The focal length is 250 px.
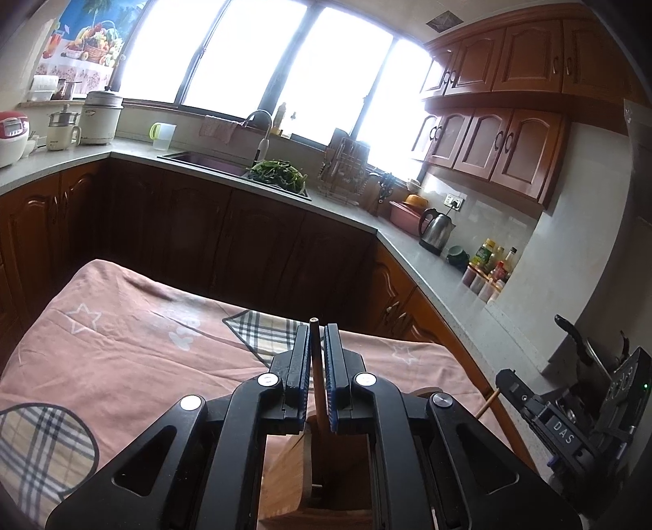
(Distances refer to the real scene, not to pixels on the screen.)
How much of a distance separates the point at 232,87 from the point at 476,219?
5.988 feet

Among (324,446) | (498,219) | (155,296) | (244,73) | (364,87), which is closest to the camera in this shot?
(324,446)

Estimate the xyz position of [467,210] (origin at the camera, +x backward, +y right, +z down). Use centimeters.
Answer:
(-129.6, 93.3, -34.4)

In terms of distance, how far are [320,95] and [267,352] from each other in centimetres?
177.8

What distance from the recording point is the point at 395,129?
166.0 cm

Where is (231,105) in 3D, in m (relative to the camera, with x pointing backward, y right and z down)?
(-1.455, -0.584, -1.151)

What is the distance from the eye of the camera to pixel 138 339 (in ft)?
0.874

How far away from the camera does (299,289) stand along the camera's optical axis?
1.318 metres

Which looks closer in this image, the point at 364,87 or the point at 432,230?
the point at 432,230

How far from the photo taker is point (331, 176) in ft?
4.617

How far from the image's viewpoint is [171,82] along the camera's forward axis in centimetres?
125.9

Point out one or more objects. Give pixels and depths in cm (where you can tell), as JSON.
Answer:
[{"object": "pink cloth", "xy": [122, 347], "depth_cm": 24.3}, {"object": "pan handle", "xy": [571, 330]}, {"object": "wooden chopstick", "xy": [317, 375]}, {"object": "kettle", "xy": [436, 228], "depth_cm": 126.1}, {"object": "wooden utensil holder", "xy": [285, 481], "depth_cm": 12.8}, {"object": "sink", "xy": [204, 157], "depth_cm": 130.7}]

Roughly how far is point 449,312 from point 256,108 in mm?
1709

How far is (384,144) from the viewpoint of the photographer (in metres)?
1.705

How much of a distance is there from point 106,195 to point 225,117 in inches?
38.28

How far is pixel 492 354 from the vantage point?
1.631 ft

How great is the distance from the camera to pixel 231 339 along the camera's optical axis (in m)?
0.346

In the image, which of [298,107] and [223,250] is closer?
[223,250]
